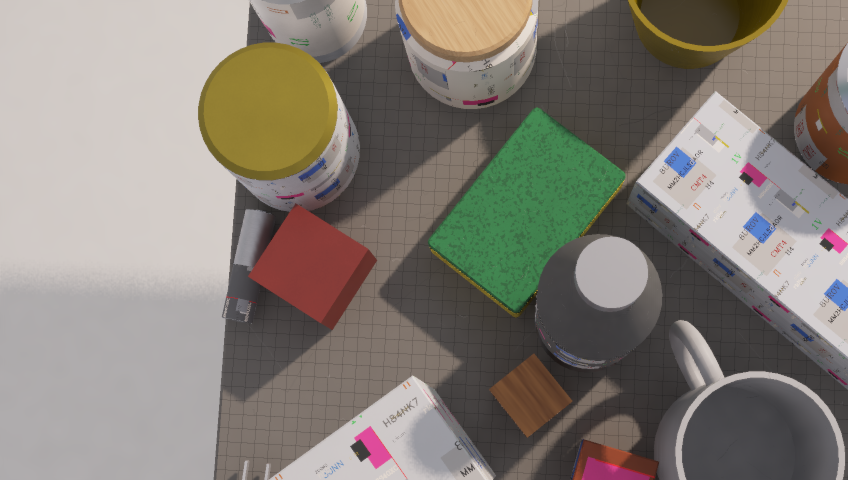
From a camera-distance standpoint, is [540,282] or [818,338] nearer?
[540,282]

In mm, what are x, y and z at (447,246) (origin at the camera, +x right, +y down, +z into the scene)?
(13, 4, 791)

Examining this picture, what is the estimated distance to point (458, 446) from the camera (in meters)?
0.643

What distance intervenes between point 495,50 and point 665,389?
0.223 metres

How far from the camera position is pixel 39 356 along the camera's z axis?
5.656ft

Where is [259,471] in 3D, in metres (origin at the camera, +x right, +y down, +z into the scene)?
(-0.095, 0.134, 0.813)

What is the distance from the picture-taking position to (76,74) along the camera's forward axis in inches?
69.80

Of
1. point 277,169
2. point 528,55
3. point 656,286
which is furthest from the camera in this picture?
point 528,55

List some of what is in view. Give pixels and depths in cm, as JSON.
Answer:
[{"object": "bottle", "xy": [596, 302], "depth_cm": 58.3}, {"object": "sponge", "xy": [525, 210], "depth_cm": 79.1}]

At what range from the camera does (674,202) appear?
29.41 inches

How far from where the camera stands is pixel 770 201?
744mm

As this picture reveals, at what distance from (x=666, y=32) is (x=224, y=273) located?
0.988 m

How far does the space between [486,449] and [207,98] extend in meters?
0.255

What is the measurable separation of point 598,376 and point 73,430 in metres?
1.055

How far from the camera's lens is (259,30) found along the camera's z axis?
2.792ft

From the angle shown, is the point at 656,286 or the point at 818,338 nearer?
the point at 656,286

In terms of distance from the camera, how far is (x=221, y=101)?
732 mm

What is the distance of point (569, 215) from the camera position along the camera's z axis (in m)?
0.789
